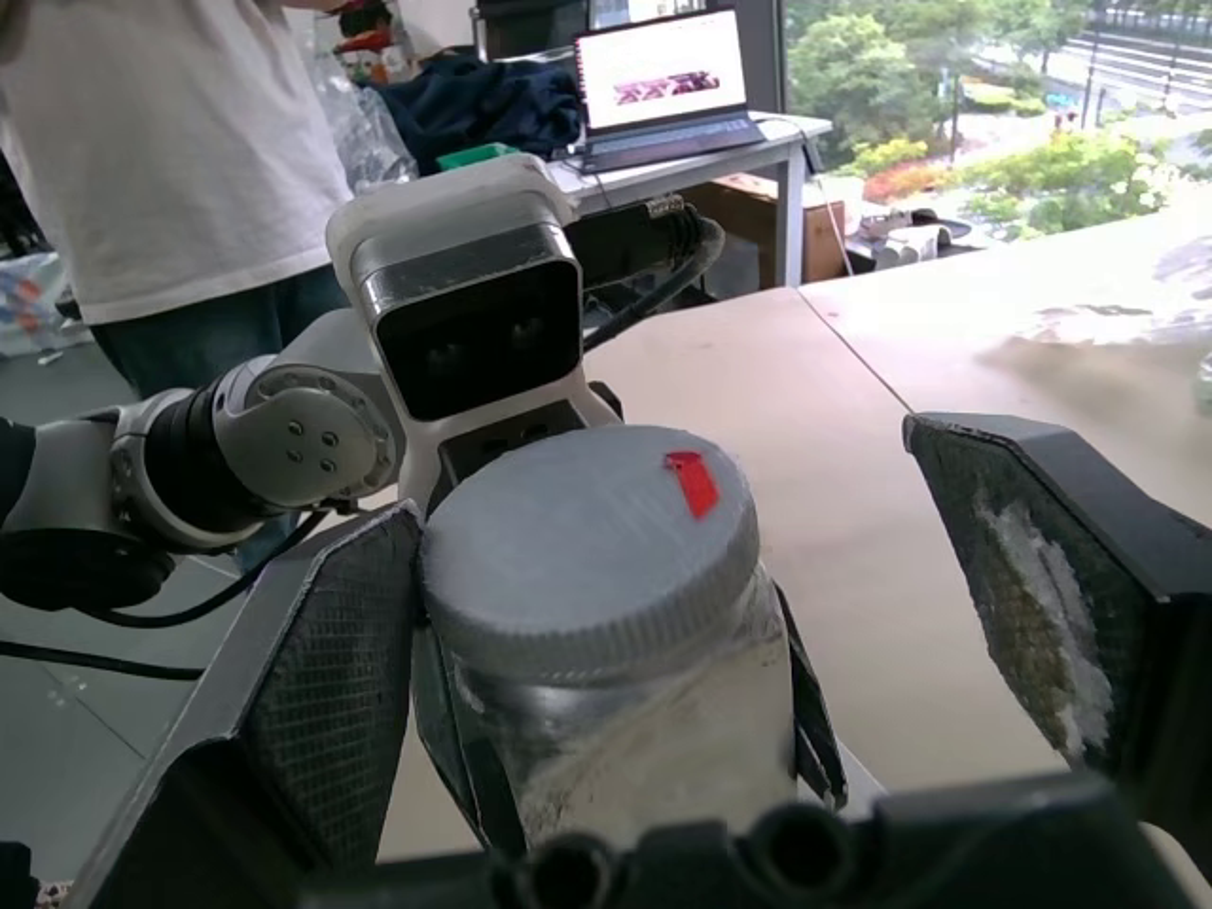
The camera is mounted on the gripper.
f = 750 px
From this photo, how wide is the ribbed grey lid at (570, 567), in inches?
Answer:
1.7 inches
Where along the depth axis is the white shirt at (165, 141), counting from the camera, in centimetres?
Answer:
93.0 centimetres
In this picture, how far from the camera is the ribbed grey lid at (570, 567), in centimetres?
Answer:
9.5 centimetres
